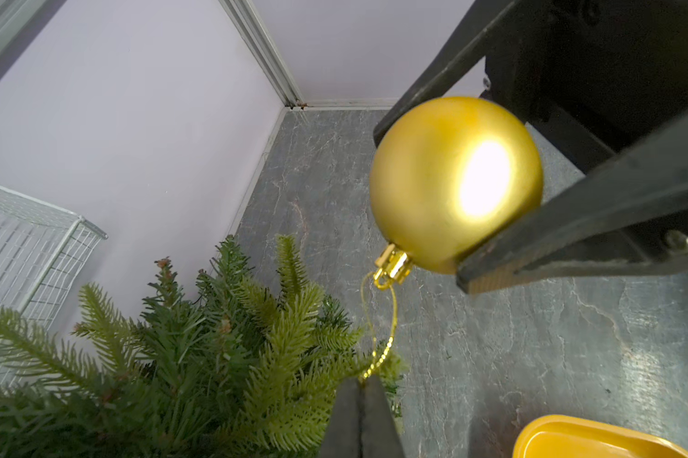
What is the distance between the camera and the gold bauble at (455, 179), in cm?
8.3 centimetres
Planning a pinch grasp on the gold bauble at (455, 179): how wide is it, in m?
0.050 metres
